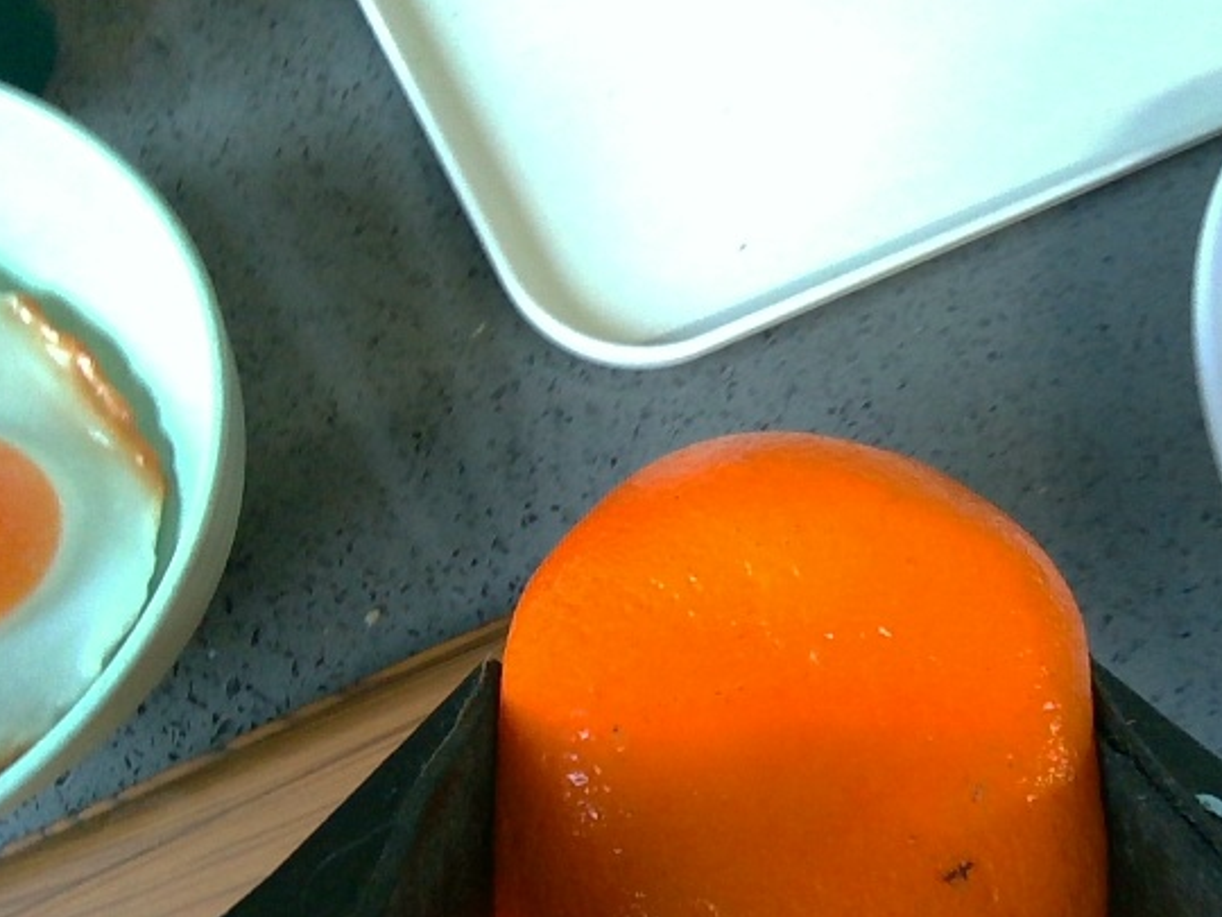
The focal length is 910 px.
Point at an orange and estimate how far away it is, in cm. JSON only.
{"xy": [799, 768], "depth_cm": 8.4}
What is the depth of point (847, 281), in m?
0.209
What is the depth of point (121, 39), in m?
0.218
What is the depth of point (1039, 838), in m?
0.082
